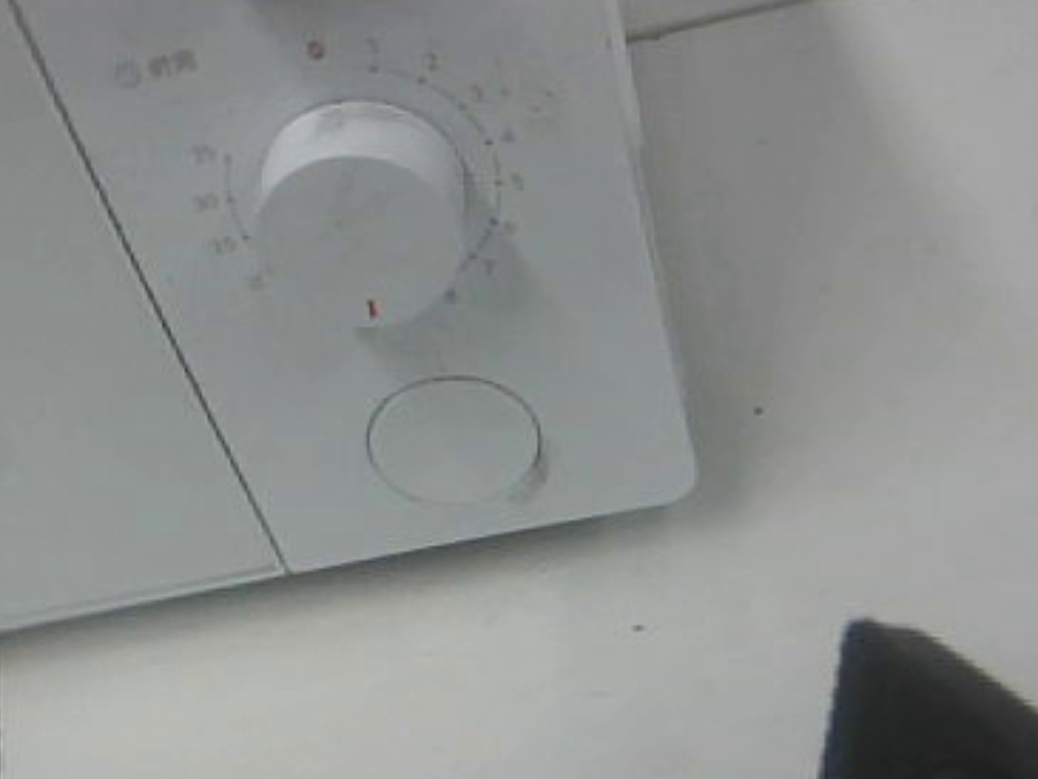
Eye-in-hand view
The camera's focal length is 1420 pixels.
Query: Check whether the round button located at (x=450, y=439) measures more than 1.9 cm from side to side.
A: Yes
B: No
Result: A
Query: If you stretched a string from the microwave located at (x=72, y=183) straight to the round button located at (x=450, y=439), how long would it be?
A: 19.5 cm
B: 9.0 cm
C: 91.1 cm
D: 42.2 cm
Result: B
